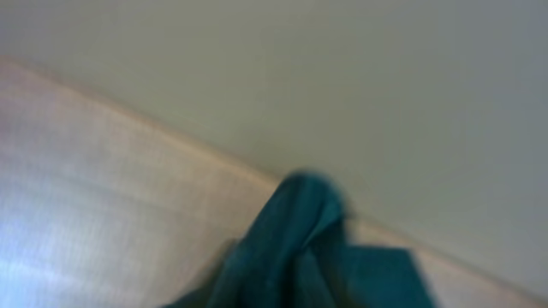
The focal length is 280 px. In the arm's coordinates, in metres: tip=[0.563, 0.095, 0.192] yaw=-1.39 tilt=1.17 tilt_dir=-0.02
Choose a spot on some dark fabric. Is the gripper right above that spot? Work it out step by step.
Dark fabric: pixel (309, 274)
Where the gripper would land: below the picture
Offset right in the picture ≈ -0.002 m
Offset up in the picture ≈ -0.014 m, after correcting for the viewing angle (in raw pixels, the point is above the landing spot)
Picture right, in the arm's axes = (cos(yaw), sin(yaw)) = (cos(-1.39), sin(-1.39)) = (0.180, -0.984)
Picture up, in the arm's axes = (-sin(yaw), cos(yaw)) = (0.984, 0.180)
Move = offset right * picture right + offset up * picture up = -0.002 * (0.180, -0.984) + (-0.014) * (0.984, 0.180) = (-0.014, -0.001) m
Target = tip + move = (0.563, 0.095) + (-0.014, -0.001) = (0.549, 0.094) m
Distance to move = sqrt((-0.014)^2 + (-0.001)^2) = 0.014 m
Lined up (within 0.02 m)? 0.014 < 0.02, so yes
